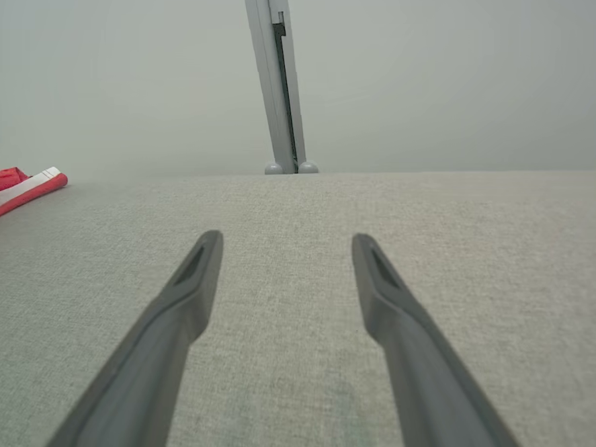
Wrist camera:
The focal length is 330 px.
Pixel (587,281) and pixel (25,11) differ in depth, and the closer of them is pixel (587,281).
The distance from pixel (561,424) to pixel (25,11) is 90 cm.
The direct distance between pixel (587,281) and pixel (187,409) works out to 23 cm.
